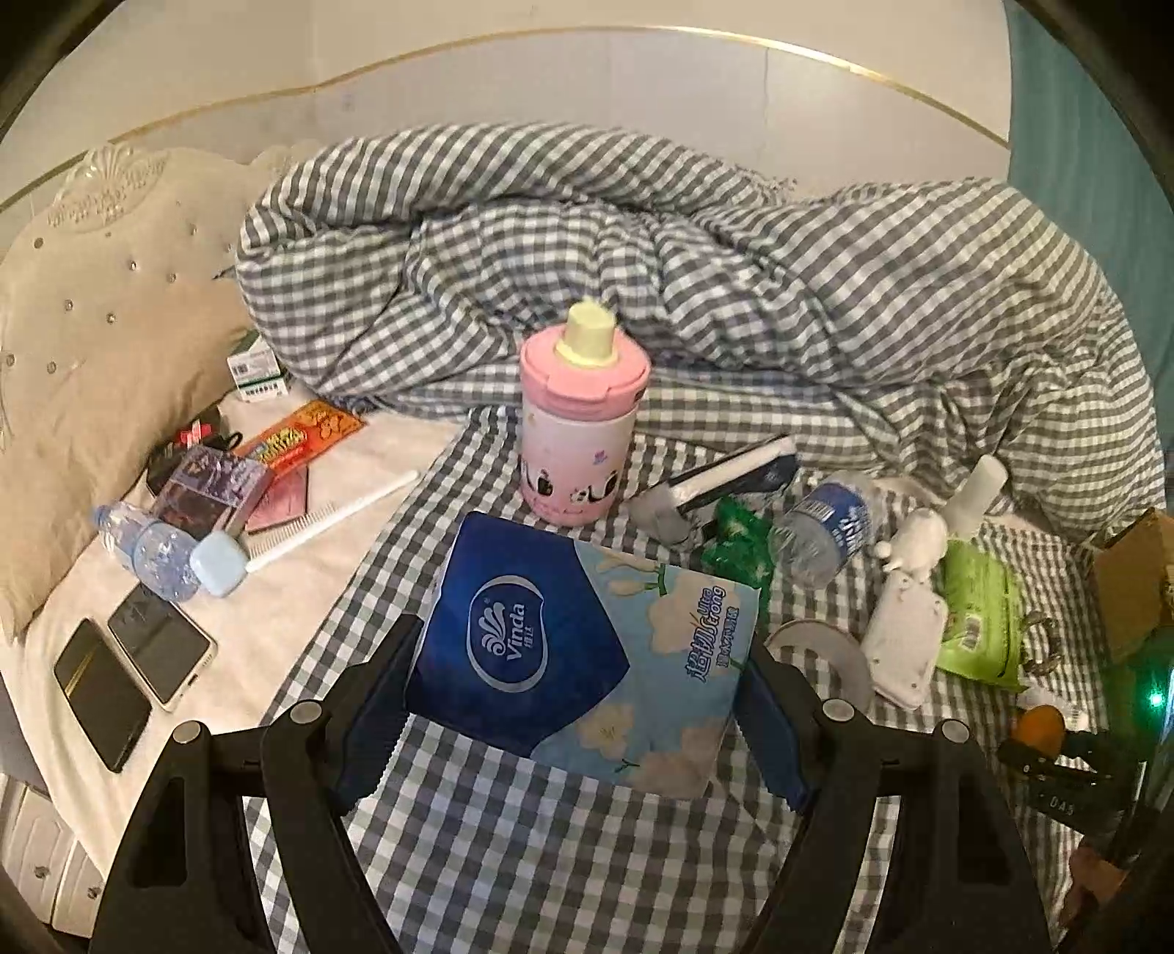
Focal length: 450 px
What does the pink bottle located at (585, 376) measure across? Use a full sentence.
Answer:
For the pink bottle located at (585, 376), the width is 7.2 centimetres.
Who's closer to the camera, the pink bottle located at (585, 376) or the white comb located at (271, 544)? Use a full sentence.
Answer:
Checking the pink bottle located at (585, 376) against the white comb located at (271, 544), the one with less depth is the pink bottle.
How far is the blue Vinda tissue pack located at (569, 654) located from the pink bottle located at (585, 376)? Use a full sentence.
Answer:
The straight-line distance between the blue Vinda tissue pack located at (569, 654) and the pink bottle located at (585, 376) is 20.2 centimetres.
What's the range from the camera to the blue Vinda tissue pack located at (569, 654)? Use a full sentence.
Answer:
The estimated depth of the blue Vinda tissue pack located at (569, 654) from the camera is 9.1 centimetres.
